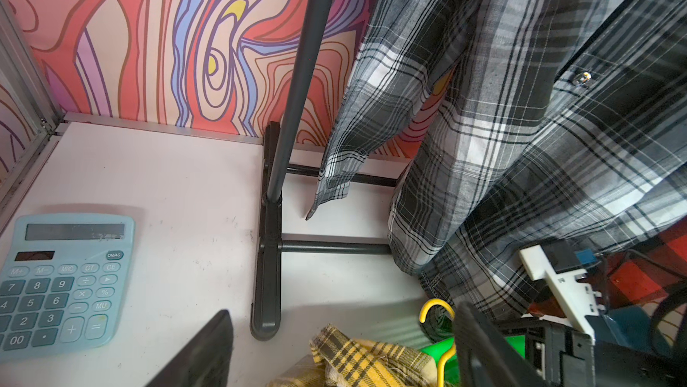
By how much, and which way, is the blue calculator located at (52, 287) off to the side of the gripper? Tell me briefly.

That's 32.5 centimetres to the left.

How far is the blue calculator located at (52, 287) in front of your fingers, counting only the direction they point? Tell me briefly.

The blue calculator located at (52, 287) is 15.2 centimetres ahead.

